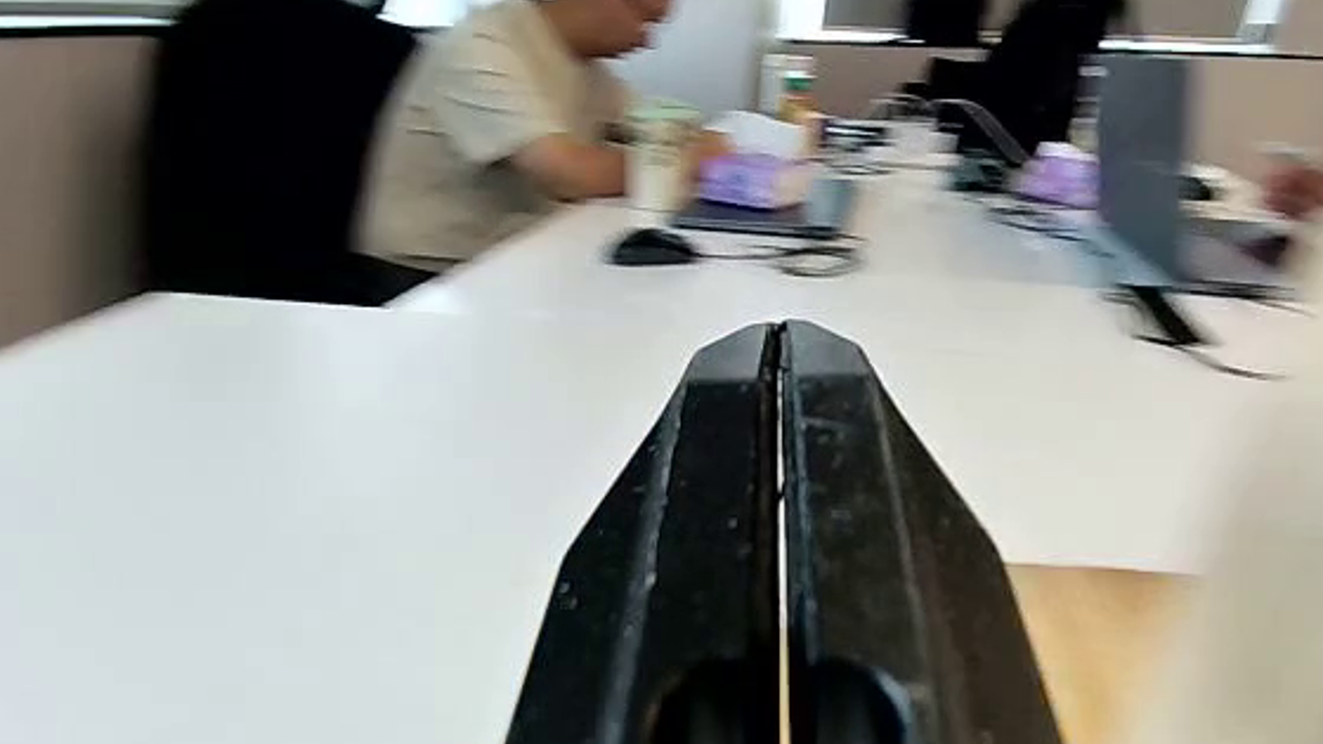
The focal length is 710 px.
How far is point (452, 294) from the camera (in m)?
0.668
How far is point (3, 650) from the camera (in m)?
0.284
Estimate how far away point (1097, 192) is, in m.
0.929
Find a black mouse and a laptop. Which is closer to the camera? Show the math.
Black mouse: at (639, 249), depth: about 77.6 cm
Laptop: at (823, 216), depth: about 94.3 cm
Depths: 77.6 < 94.3
Closer: black mouse
